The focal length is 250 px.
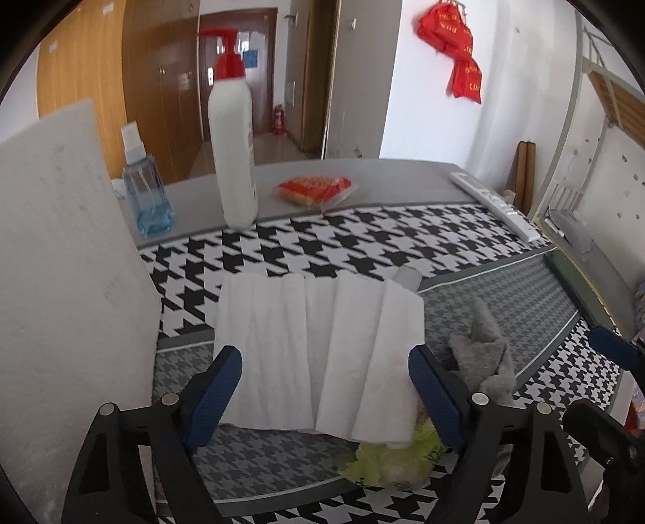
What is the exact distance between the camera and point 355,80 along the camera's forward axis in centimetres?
114.9

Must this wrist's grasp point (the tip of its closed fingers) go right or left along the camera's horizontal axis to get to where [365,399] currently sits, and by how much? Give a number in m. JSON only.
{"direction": "right", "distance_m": 0.021}

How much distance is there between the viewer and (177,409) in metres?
0.060

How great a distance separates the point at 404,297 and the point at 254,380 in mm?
115

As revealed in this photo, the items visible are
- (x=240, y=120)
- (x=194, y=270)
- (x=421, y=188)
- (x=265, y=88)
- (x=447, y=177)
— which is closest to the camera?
(x=240, y=120)

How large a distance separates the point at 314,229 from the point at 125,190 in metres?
0.207

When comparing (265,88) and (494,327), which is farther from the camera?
(265,88)

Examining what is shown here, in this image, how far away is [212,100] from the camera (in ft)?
0.483

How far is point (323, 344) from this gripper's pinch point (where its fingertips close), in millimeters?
28

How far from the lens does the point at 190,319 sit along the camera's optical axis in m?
0.163

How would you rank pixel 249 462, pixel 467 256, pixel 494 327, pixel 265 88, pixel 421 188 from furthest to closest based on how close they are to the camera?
pixel 265 88
pixel 421 188
pixel 467 256
pixel 494 327
pixel 249 462

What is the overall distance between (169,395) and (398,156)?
1.442 meters

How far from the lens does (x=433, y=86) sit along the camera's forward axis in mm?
918

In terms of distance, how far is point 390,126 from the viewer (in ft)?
3.504

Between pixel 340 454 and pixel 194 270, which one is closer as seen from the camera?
pixel 340 454

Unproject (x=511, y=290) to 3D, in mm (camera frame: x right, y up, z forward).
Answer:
(196, -10, 206)

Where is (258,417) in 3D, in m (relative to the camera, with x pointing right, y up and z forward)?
(-0.037, -0.077, 0.120)

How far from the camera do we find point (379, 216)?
27.0cm

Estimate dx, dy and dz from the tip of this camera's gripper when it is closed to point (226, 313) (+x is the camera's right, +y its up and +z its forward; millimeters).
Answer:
(-70, 11, 37)

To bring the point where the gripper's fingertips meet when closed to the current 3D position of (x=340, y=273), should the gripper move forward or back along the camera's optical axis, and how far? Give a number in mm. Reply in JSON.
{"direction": "forward", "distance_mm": 56}

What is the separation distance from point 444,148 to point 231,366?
1.627m

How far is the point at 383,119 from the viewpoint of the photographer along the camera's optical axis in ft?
3.456

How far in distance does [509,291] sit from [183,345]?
11.66 inches

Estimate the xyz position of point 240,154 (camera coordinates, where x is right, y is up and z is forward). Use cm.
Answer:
(-7.1, 10.8, 18.4)

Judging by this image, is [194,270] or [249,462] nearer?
[249,462]

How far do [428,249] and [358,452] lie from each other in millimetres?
202

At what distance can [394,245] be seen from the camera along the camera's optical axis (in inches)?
9.29
